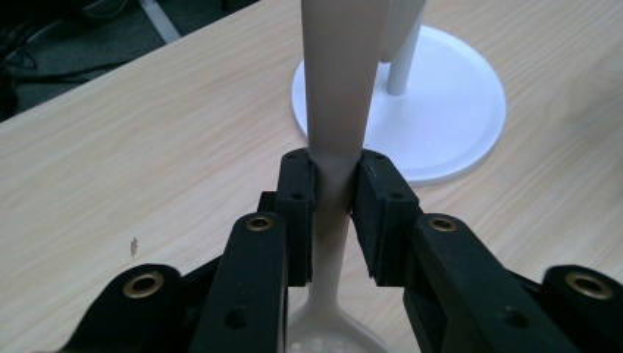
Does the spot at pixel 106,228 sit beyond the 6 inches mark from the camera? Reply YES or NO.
YES
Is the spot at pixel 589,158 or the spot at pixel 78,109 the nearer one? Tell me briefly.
The spot at pixel 589,158, it seems.
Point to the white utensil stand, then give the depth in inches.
443,111, 12.0 inches
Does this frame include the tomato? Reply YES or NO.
NO
